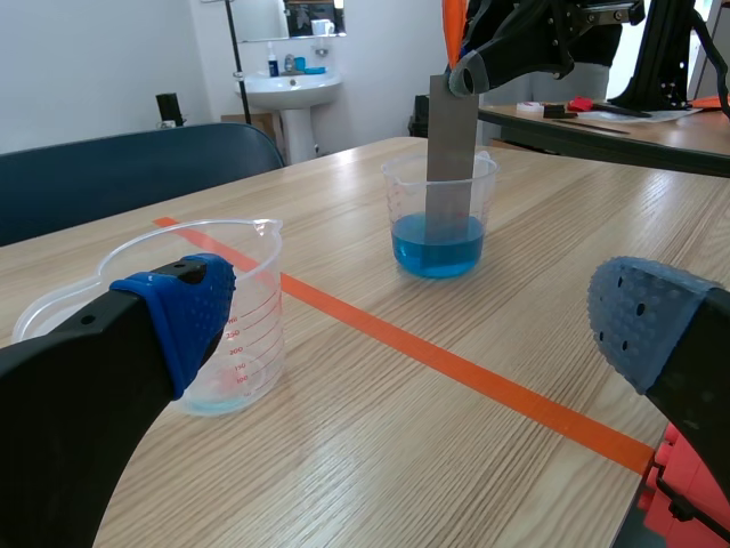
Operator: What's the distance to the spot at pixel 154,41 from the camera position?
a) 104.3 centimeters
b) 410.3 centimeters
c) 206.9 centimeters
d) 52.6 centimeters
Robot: c
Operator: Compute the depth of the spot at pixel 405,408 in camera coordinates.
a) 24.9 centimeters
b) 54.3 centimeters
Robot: a
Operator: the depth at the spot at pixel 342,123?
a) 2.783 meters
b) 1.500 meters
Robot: a
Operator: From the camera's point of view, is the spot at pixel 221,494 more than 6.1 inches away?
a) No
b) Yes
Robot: b
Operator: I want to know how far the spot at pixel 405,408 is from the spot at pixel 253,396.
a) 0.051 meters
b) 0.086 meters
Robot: b
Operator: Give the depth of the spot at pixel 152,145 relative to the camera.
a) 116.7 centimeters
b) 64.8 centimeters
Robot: b
